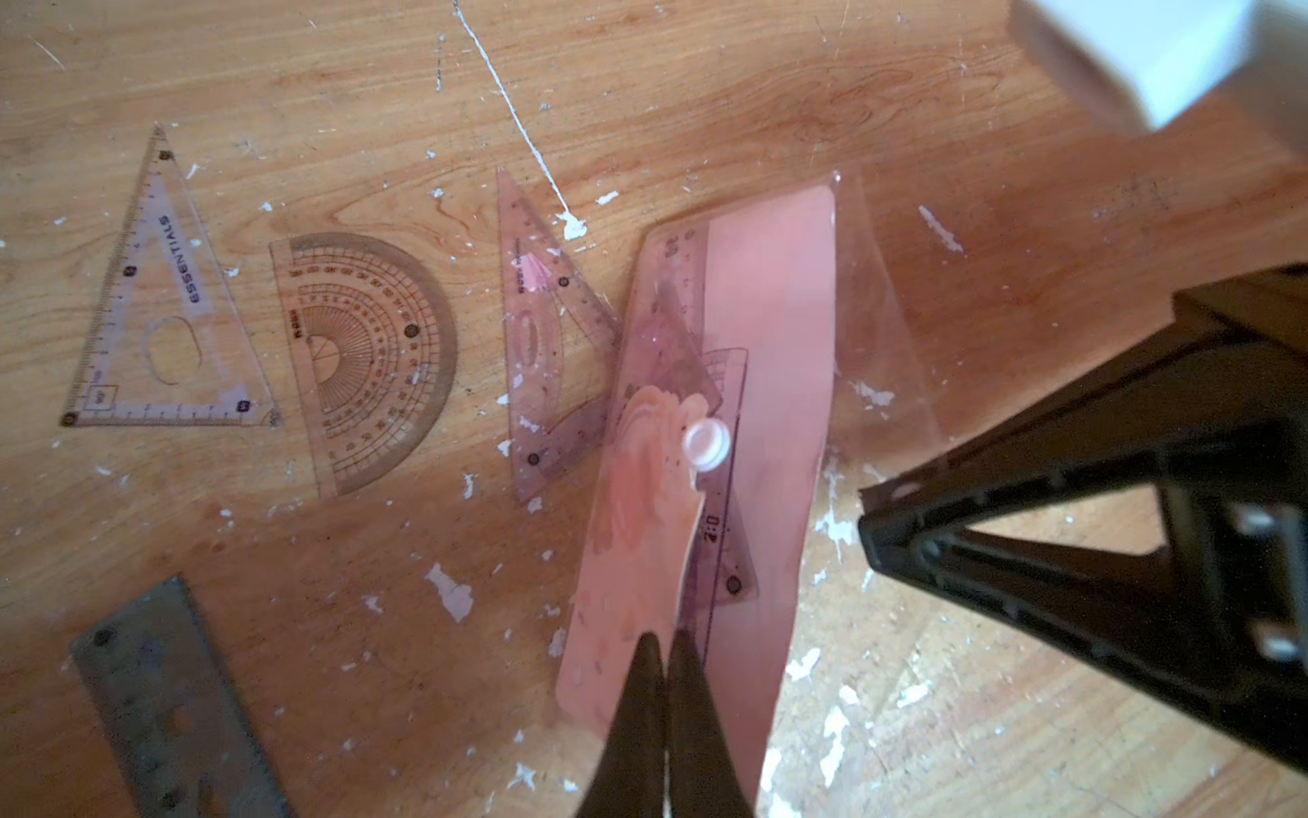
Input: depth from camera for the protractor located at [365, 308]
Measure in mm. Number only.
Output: 176
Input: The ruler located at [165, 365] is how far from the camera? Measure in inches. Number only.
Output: 6.4
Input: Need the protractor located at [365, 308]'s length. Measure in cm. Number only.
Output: 9.1
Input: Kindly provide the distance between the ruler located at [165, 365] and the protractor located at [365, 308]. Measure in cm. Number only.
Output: 6.7
